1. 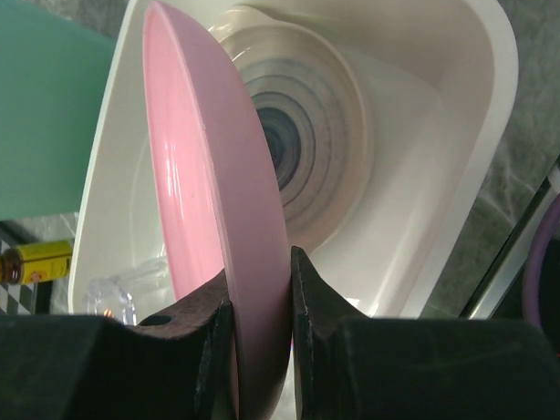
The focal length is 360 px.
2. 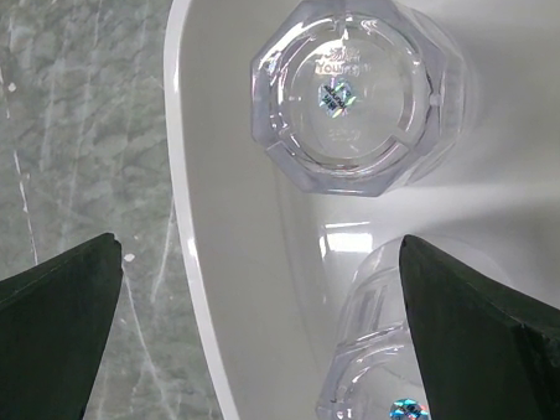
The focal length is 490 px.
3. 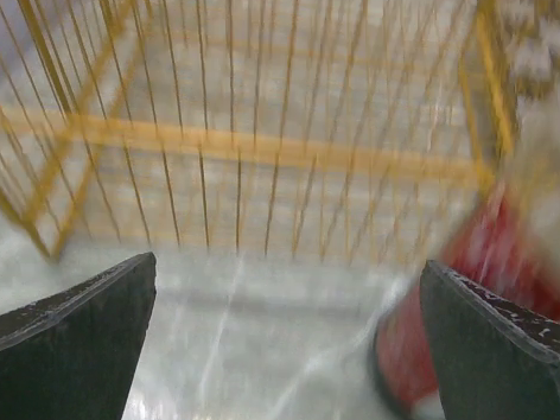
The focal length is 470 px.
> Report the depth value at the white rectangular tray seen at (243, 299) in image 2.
22.1 cm.
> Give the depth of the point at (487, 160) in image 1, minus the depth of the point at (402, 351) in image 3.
-4.2 cm.
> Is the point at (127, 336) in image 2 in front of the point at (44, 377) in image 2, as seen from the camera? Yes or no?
No.
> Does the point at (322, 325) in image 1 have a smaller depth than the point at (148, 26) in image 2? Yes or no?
Yes.
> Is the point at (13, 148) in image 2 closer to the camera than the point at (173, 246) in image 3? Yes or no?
No.
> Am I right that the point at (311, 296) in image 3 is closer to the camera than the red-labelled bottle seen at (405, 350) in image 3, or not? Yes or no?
No.
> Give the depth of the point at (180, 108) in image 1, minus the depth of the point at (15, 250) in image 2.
-12.4 cm.
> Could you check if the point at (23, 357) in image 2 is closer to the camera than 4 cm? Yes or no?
No.
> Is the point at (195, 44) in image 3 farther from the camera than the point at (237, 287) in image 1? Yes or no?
Yes.
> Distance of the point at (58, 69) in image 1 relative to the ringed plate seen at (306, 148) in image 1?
21.2 cm.
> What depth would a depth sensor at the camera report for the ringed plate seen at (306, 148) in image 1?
26.7 cm.
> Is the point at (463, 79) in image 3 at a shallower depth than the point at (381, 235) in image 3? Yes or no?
No.
